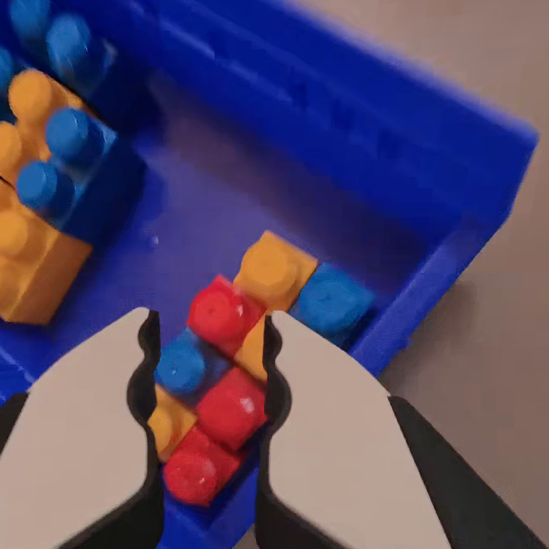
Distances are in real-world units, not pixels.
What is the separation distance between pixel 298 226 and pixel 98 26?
183 mm

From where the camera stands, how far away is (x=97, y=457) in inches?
2.72

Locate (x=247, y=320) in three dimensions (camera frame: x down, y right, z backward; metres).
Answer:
(0.025, -0.015, -0.214)

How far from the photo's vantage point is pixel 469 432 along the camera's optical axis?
23.6cm

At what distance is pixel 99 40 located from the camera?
25.1cm

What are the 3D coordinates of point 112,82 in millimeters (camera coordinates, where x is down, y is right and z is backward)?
(-106, -97, -265)

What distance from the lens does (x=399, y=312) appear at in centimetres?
20.2

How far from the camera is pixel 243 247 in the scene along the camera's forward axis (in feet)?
0.88

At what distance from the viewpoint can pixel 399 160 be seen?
20.8 cm

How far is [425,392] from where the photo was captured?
242mm

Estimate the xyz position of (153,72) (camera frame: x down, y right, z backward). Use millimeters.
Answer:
(-123, -81, -296)

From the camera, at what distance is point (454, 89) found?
0.16 m

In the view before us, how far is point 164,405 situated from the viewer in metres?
0.21
